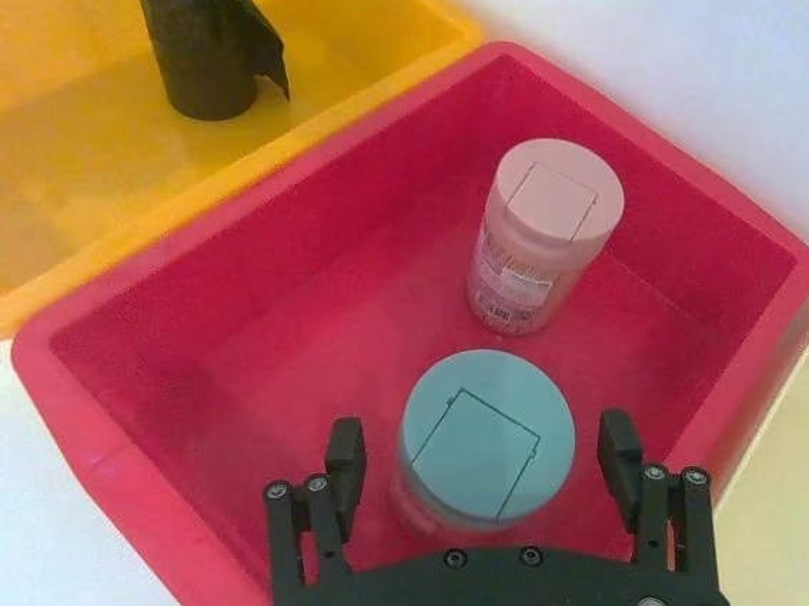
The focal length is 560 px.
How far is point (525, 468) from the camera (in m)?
0.154
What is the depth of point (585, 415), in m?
0.253
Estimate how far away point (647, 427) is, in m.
0.252
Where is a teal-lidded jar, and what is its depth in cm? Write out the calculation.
Location: (485, 441)
Edge pixels: (459, 354), (514, 519)
Size in pixels = √((514 - 459)² + (519 - 354)²) = 174 px
Actual size ≈ 4.8 cm
Depth = focal length · actual size / size in pixels = 560 · 4.8 / 174 = 15.4 cm
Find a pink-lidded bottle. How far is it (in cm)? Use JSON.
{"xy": [542, 231], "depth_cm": 19.9}
